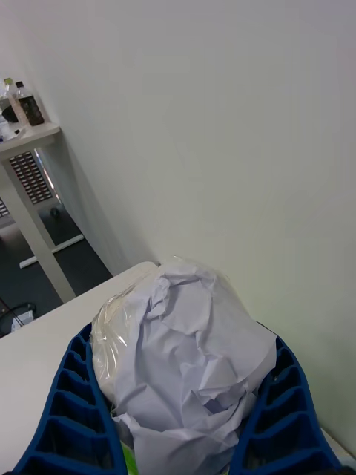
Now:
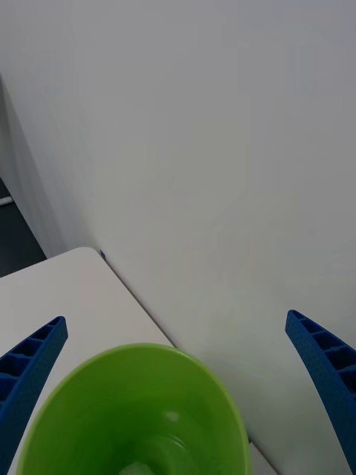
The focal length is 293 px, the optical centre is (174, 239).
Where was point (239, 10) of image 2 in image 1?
[218, 45]
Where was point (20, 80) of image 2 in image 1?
[77, 132]
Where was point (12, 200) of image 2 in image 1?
[83, 237]
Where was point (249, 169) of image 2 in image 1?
[252, 160]
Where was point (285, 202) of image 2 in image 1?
[284, 180]
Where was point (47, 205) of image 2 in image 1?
[111, 233]
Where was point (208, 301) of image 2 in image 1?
[249, 285]
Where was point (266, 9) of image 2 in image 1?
[235, 41]
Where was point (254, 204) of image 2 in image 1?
[263, 188]
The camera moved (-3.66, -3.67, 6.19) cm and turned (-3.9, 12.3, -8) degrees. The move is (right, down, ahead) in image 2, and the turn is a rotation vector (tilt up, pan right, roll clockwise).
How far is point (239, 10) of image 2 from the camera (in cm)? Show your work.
In image 1: (218, 45)
Lens distortion: too large to triangulate
Estimated depth ≈ 20.7 cm
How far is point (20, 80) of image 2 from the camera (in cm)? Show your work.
In image 1: (77, 132)
Lens distortion: small
Without the rotation = (77, 132) rotated by (3.9, -12.3, 8) degrees = (17, 78)
Shift in x = 17 − 20 = -3 px, too small to triangulate
Estimated depth ≈ 75.7 cm
